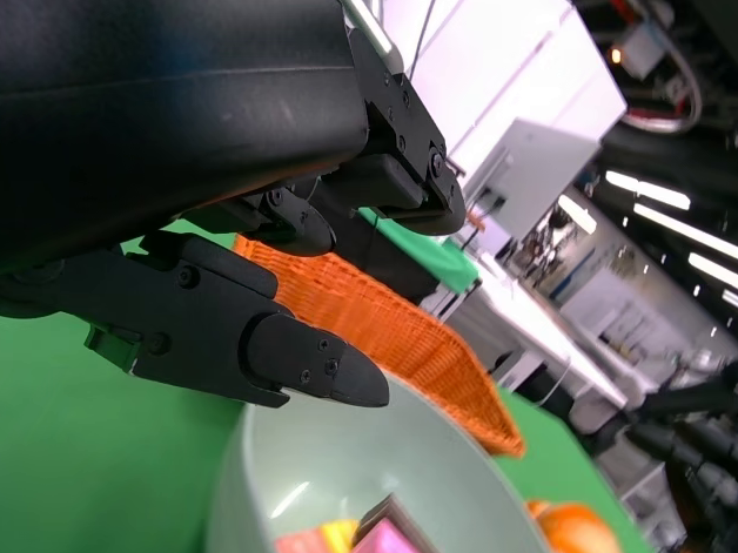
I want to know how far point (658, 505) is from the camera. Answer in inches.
About 93.5 inches.
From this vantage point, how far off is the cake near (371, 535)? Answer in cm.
About 24.4 centimeters.
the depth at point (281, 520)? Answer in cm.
About 27.6 centimeters.
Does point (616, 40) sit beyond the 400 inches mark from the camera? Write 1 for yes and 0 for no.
0
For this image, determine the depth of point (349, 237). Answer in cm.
About 100.3 centimeters.
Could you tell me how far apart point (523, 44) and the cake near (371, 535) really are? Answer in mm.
About 2167 millimeters.
